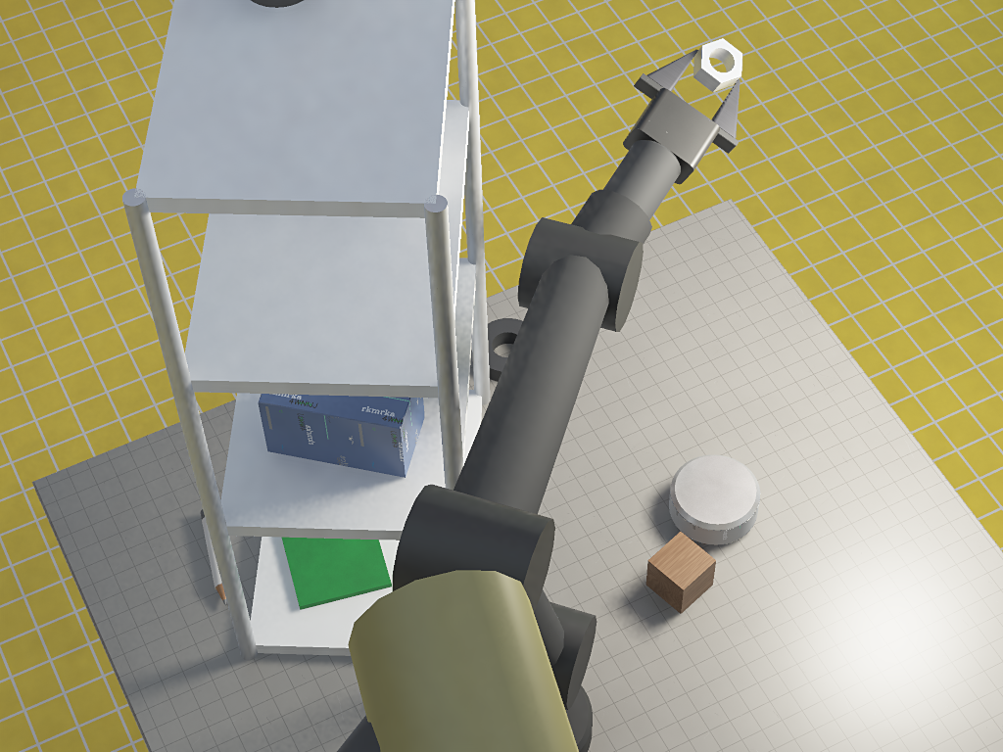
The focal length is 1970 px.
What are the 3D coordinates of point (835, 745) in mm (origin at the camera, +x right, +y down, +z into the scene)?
(295, 327, 1745)

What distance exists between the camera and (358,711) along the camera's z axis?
69.83 inches

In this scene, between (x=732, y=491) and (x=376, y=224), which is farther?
(x=732, y=491)

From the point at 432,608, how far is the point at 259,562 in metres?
0.840

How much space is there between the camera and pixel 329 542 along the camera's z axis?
185.4 cm

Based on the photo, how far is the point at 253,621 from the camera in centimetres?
181.3

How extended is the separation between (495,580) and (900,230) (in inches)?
84.72

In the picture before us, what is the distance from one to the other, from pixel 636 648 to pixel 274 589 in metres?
0.339

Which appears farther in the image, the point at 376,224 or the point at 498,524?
the point at 376,224

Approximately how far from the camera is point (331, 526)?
1632 mm

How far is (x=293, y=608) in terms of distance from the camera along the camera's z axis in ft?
5.972

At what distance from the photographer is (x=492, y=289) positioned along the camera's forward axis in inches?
119.32

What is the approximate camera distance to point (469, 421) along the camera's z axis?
1.942 metres

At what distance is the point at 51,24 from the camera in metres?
3.394

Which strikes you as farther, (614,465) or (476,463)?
(614,465)

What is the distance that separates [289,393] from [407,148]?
244 millimetres

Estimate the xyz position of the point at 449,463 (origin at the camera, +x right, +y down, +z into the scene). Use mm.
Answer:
(-41, 68, 1531)
